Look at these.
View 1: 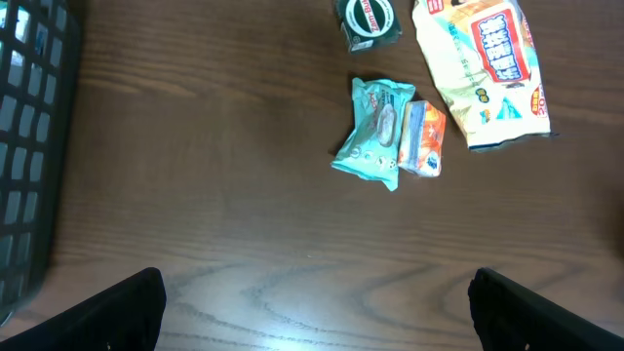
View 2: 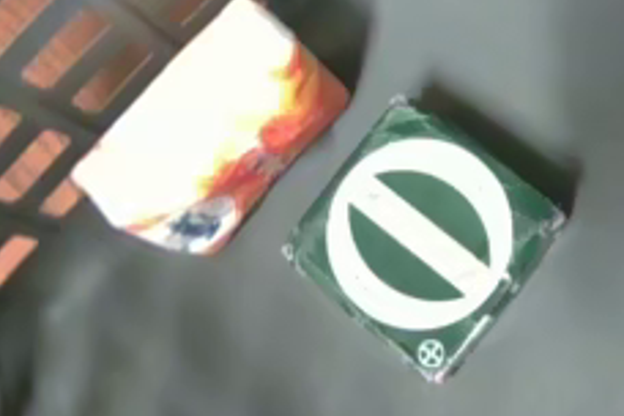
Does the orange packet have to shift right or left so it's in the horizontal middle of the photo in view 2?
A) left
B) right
B) right
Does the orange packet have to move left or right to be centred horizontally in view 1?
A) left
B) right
A) left
